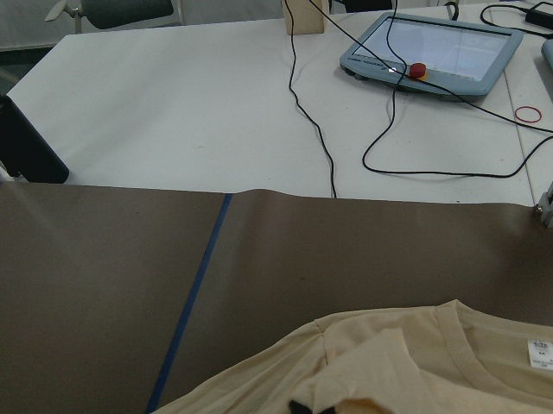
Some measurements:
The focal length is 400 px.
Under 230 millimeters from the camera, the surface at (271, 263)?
No.

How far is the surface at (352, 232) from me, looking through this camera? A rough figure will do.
~465 millimeters.

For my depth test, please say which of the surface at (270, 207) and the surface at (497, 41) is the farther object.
The surface at (497, 41).

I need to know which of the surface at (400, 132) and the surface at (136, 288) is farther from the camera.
The surface at (400, 132).

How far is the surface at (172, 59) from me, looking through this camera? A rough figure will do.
~1013 millimeters.

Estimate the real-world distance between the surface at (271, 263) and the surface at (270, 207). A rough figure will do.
~83 millimeters.

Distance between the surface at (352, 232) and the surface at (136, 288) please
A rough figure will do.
~263 millimeters.

